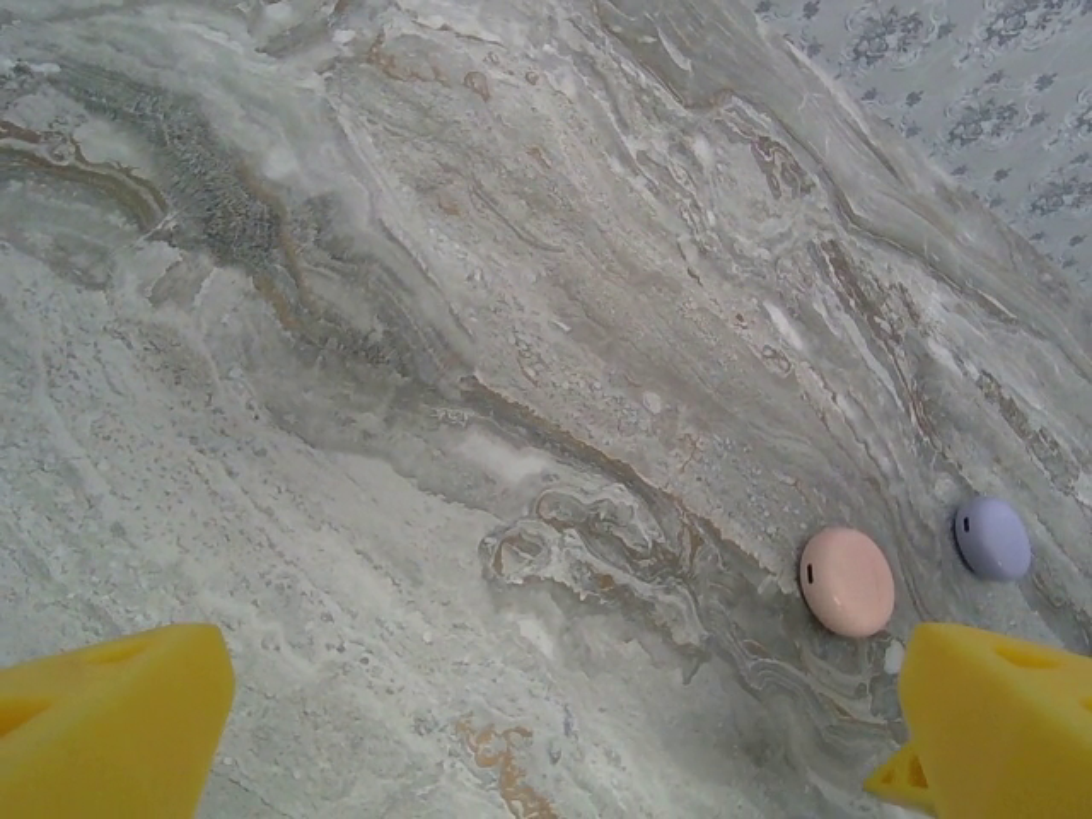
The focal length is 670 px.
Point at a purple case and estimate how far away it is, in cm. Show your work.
Pixel: (992, 538)
Opposite edges: (971, 498), (1012, 580)
Apparent size = sqrt((1012 - 971)**2 + (580 - 498)**2) = 92 px
Actual size ~ 4.9 cm
Distance = focal length * actual size / apparent size = 670 * 4.9 / 92 = 35.7 cm
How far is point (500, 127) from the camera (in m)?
0.309
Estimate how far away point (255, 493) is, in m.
0.205
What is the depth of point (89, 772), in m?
0.065
